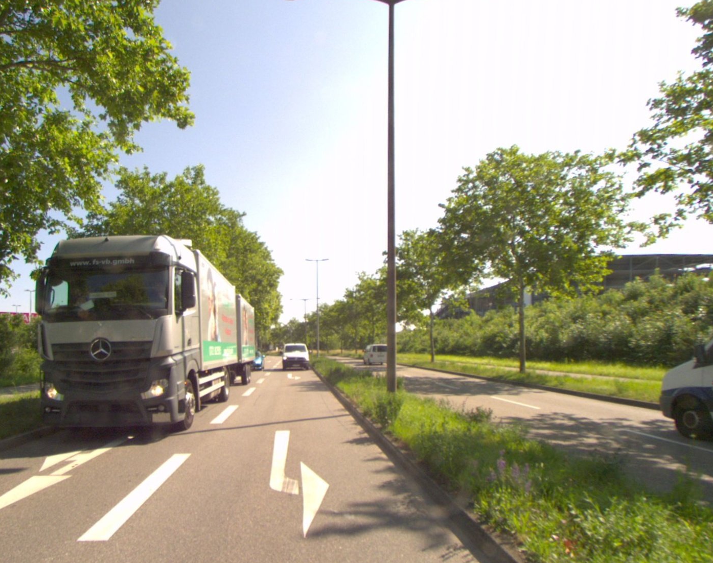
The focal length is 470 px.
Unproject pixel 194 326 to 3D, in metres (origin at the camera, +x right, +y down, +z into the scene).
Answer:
(-3.35, 0.90, 9.08)

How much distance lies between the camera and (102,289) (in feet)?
30.1

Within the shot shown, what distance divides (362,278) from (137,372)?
62026 mm

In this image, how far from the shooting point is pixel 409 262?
38.6 m

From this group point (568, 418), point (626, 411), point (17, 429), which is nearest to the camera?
point (17, 429)

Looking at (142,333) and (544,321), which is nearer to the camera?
(142,333)

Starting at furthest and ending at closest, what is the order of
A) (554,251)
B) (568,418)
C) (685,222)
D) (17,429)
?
1. (554,251)
2. (685,222)
3. (568,418)
4. (17,429)

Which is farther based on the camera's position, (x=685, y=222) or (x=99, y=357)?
(x=685, y=222)

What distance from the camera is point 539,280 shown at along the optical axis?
26.3 metres

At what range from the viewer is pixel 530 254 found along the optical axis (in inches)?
858

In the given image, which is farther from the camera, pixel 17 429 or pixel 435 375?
pixel 435 375

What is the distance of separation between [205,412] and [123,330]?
5019mm

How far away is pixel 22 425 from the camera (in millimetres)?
8215

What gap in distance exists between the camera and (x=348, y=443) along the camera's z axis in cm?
779

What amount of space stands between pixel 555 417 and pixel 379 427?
6207 millimetres

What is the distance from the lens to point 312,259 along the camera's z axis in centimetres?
4600

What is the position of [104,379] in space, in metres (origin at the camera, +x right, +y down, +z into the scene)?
(-4.25, 1.62, 7.11)

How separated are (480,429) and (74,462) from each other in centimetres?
661

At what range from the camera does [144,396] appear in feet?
23.3

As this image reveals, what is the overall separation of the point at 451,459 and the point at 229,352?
9.99 m

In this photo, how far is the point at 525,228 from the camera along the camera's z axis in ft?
77.5

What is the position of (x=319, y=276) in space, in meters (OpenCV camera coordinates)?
(-4.00, -0.34, 46.06)

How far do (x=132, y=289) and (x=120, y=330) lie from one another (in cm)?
231
